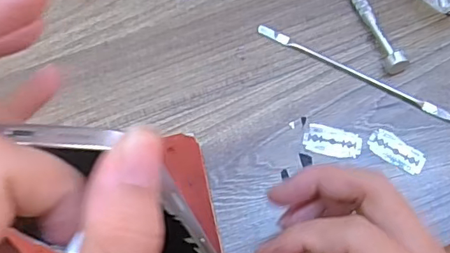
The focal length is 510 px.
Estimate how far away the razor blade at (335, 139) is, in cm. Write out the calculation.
Edges: (302, 136), (362, 148)
Real size ≈ 4.5 cm
Apparent size = √((362 − 302)² + (148 − 136)²) = 61 px
Depth = focal length × real size / apparent size = 510 × 4.5 / 61 = 37.6 cm
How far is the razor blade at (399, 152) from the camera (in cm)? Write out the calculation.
Edges: (370, 134), (422, 170)
Real size ≈ 4.6 cm
Apparent size = √((422 − 370)² + (170 − 134)²) = 63 px
Depth = focal length × real size / apparent size = 510 × 4.6 / 63 = 37.2 cm
